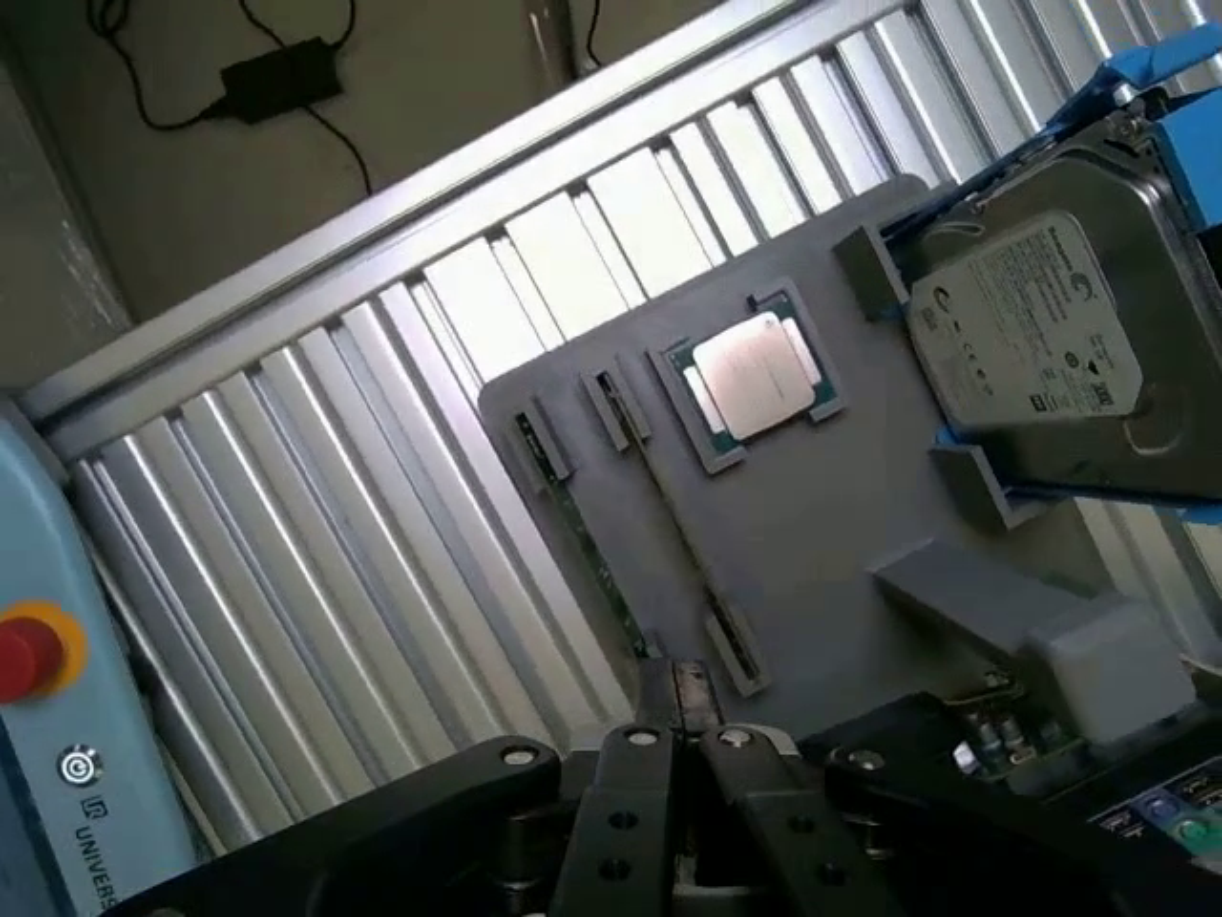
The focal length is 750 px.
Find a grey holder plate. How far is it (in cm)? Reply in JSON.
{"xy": [821, 516], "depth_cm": 31.6}
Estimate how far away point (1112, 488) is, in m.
0.229
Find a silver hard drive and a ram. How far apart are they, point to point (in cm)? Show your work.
Silver hard drive: at (1051, 335), depth ≈ 21.9 cm
Ram: at (606, 574), depth ≈ 30.9 cm
Offset across the image ≈ 15.5 cm
Depth offset = 30.9 − 21.9 = 9.0 cm
Distance = √(offset across the image² + depth offset²) = √(15.5² + 9.0²) = 17.9 cm
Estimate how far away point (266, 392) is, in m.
0.330
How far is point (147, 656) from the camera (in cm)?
32.8
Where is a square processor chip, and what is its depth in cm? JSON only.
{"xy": [757, 377], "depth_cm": 29.9}
